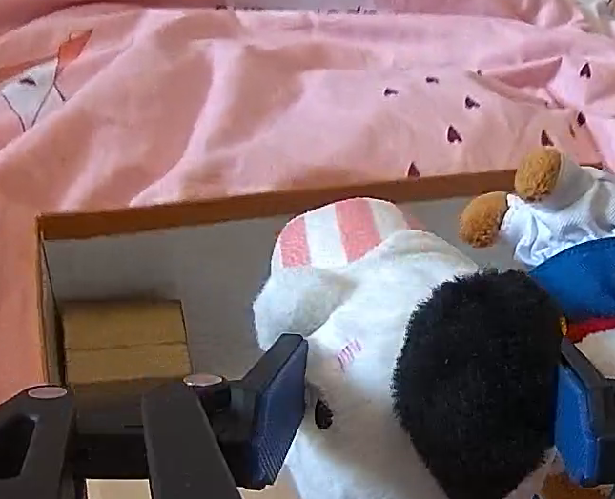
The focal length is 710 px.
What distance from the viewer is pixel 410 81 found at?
1.736 ft

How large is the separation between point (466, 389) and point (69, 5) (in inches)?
21.91

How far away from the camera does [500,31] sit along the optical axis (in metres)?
0.606

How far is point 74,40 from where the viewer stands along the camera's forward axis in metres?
0.545

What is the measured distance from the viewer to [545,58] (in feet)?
1.925

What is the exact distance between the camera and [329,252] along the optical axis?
0.170 metres

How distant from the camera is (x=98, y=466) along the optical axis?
0.096 metres

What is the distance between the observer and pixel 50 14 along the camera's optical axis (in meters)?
0.556

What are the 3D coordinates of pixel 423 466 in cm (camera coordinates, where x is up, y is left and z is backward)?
(-4.3, -2.2, -13.4)

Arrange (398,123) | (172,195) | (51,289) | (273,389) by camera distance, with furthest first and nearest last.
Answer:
(398,123) → (172,195) → (51,289) → (273,389)

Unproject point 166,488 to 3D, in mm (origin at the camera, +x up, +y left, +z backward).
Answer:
(-28, 17, -78)

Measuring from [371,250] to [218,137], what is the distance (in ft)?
1.026

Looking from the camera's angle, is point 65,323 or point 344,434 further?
point 65,323

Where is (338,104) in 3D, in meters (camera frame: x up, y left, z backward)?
(0.104, -0.021, -0.507)

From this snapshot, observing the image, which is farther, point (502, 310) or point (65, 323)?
point (65, 323)

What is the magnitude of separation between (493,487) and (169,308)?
0.235 metres

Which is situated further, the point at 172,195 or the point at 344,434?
the point at 172,195

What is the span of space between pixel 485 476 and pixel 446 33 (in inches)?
21.39

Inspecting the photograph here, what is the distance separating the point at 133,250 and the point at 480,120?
28.5 cm

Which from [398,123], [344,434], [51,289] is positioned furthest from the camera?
[398,123]

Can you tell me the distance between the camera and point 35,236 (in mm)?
281

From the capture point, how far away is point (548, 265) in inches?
7.79

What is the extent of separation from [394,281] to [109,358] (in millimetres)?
202
